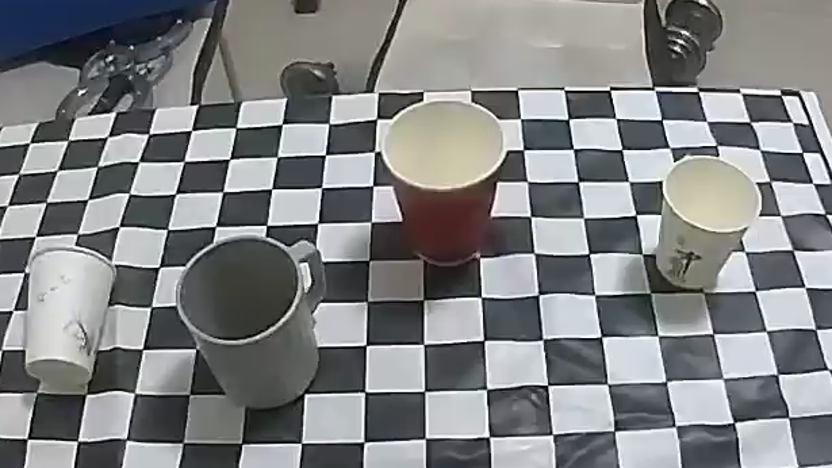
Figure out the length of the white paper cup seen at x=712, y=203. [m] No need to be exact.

0.11 m

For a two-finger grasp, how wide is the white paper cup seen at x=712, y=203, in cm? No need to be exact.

6 cm

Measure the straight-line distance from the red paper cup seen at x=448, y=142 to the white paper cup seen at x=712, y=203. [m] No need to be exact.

0.20 m

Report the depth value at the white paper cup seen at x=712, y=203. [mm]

613 mm

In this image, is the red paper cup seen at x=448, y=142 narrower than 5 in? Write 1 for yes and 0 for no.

1

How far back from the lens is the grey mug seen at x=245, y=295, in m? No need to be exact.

0.56 m

